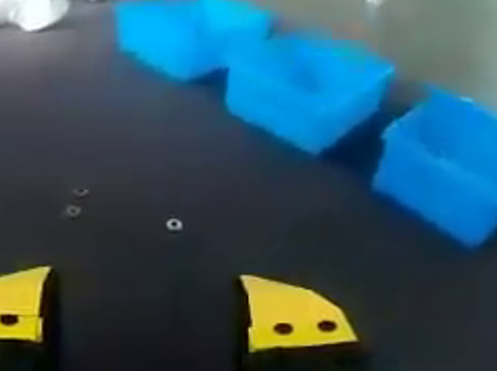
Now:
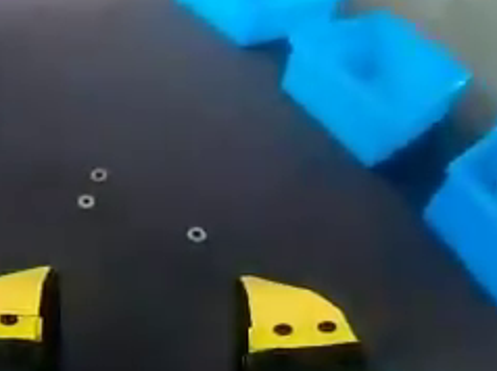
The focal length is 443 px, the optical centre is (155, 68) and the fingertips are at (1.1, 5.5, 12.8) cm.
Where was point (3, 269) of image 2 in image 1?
[3, 271]
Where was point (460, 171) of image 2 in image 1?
[397, 136]
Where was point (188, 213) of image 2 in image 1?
[165, 211]
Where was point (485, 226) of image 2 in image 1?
[433, 179]
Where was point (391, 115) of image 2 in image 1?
[329, 110]
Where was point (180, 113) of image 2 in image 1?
[141, 138]
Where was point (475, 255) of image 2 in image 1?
[428, 205]
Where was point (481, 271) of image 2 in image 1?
[438, 218]
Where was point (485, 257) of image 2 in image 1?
[439, 205]
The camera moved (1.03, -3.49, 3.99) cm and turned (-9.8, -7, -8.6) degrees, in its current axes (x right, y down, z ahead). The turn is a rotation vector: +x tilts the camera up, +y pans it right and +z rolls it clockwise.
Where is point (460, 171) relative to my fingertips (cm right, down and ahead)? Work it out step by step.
In image 1: (397, 136)
Lens distortion: too large to triangulate
Estimated depth ≈ 23.7 cm
Right of the camera ≈ 20.2 cm
Down from the camera ≈ 6.9 cm
From the fingertips = (right, down, depth) − fingertips = (20.2, 6.9, 23.7) − (1.1, 5.5, 12.8) = (19.1, 1.4, 10.9) cm
Between the fingers? no
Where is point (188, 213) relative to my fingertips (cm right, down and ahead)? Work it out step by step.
In image 1: (165, 211)
Lens distortion: small
Corrected for the turn = (165, 211) rotated by (9.8, 7, 8.6) degrees = (203, 136)
Parallax in y = 136 − 213 = -77 px
Pixels from centre = 136 − 68 = 68 px
Depth = (focal length × move down − pixels from centre × move ahead) / parallax = (443 × (-3.49) − 68 × 3.99) / (-77) = (-1546.07 − 271.32) / (-77) = -1817.39 / (-77) = 23.6 cm
Right of the camera ≈ 1.9 cm
Down from the camera ≈ 8.1 cm
From the fingertips = (right, down, depth) − fingertips = (1.9, 8.1, 23.6) − (1.1, 5.5, 12.8) = (0.8, 2.6, 10.8) cm
Between the fingers? no
